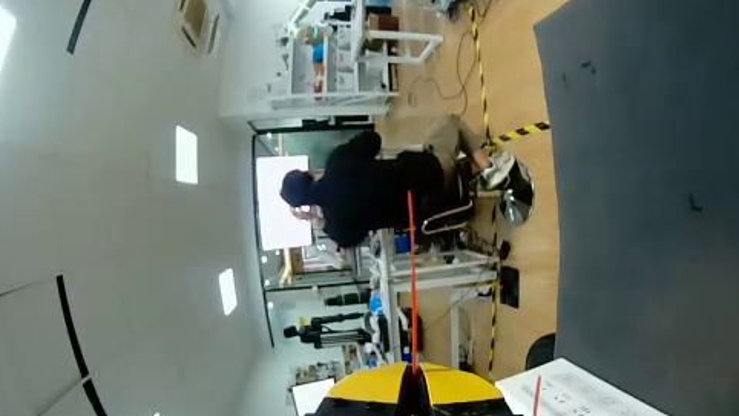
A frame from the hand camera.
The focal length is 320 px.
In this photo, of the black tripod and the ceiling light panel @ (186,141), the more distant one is the black tripod.
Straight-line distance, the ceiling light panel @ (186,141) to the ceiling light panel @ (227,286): 221.7 centimeters.
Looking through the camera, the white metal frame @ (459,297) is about 219.9 centimeters away.
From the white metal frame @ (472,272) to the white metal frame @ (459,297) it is 27.0 centimeters.
